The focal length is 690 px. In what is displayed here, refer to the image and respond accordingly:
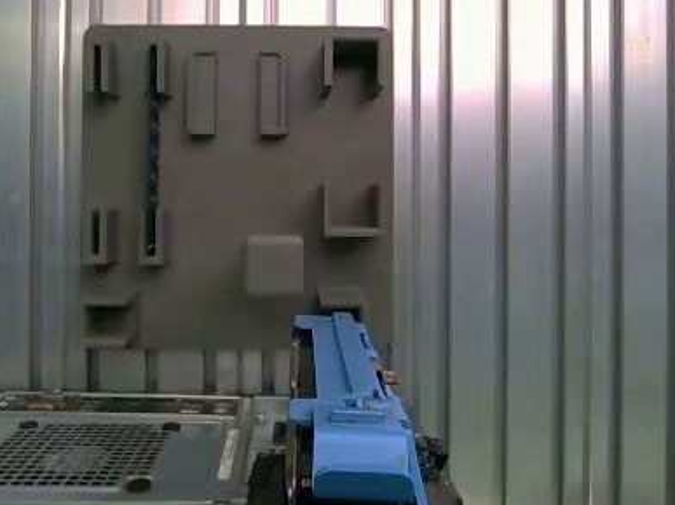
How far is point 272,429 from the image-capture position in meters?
0.44

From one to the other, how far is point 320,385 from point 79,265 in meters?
0.33

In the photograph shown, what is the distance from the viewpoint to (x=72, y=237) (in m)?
0.46

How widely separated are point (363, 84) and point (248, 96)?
0.253 ft

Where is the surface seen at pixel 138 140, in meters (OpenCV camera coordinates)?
(-0.131, -0.074, 0.445)

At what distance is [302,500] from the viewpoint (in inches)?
5.17

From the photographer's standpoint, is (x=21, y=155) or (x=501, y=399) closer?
(x=21, y=155)

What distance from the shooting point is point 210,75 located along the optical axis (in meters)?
0.44

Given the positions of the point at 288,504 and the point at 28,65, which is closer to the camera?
the point at 288,504

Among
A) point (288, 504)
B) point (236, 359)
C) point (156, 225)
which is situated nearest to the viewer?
point (288, 504)

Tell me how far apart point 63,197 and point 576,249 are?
35.0 centimetres

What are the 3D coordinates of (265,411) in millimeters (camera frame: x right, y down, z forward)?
(-47, 103, 455)

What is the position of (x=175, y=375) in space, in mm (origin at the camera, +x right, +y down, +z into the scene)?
(-110, 83, 470)

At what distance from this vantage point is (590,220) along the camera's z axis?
0.48 meters

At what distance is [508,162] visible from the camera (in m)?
0.47

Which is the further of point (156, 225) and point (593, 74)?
point (593, 74)

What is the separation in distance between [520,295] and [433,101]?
5.69 inches

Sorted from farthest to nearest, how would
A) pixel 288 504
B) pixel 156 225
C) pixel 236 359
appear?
pixel 236 359
pixel 156 225
pixel 288 504

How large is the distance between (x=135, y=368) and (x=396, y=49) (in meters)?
0.28

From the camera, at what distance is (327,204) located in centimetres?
43.3

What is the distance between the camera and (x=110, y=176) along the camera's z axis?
1.464 feet

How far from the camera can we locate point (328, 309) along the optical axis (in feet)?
1.50

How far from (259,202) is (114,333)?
12.4 cm
